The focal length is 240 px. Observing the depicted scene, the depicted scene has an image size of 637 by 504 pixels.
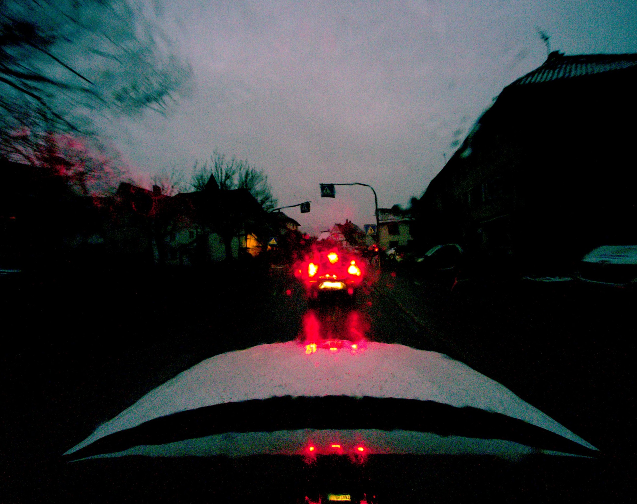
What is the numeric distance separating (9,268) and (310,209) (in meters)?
23.6

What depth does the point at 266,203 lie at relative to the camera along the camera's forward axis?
17.1 meters

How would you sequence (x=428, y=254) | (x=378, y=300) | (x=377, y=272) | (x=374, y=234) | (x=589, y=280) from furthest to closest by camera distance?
(x=374, y=234) → (x=377, y=272) → (x=428, y=254) → (x=378, y=300) → (x=589, y=280)

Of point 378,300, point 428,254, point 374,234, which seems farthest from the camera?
point 374,234

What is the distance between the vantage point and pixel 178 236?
31029mm

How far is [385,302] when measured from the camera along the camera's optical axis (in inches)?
276

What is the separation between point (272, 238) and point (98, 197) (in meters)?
14.8

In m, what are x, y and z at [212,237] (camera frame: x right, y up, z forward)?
(-13.90, 1.58, 30.12)

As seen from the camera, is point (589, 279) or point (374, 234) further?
point (374, 234)

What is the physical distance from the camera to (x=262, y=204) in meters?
17.1

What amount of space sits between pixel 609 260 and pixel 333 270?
580 cm

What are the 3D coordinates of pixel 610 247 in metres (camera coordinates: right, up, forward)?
(5.69, 0.05, 4.72)

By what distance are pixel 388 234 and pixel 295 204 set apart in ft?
71.5

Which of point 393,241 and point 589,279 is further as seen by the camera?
point 393,241

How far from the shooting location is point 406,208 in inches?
1699

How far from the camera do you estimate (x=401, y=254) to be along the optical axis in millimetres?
21226

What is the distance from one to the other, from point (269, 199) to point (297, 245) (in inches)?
688

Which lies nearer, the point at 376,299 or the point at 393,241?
the point at 376,299

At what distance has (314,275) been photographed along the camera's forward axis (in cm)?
736

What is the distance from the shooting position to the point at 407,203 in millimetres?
44314

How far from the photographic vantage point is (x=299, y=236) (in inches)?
1376

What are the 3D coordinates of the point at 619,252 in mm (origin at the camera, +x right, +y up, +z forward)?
(5434, -30, 4364)

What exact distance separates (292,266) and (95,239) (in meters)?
44.5
